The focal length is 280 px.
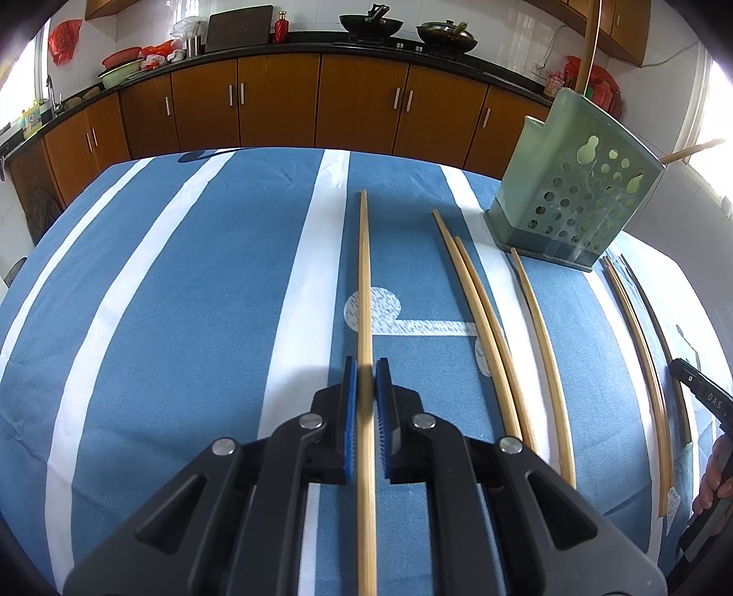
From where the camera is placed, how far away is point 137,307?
0.416 feet

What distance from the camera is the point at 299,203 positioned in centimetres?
20.5

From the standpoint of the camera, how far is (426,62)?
84.1cm

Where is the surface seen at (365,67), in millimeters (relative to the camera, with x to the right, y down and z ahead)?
(-2, -955, 871)

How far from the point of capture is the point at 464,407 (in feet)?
0.399

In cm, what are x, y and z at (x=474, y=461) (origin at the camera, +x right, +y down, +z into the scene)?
(3.0, 4.5, 6.5)

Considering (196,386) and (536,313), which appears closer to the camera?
(196,386)

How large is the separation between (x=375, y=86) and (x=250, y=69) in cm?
55.3

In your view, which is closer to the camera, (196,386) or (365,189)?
(196,386)

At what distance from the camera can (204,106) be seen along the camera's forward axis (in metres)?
0.918

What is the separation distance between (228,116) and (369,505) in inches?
56.69

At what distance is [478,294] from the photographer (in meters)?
0.165

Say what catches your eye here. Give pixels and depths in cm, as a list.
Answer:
- holder [574,204]: 16.3 cm
- chopstick [364,274]: 16.0 cm

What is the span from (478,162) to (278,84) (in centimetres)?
102.2

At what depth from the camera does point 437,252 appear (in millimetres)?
190

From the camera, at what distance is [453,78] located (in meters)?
0.886

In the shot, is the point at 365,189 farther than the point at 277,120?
No

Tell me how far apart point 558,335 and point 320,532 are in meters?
0.180
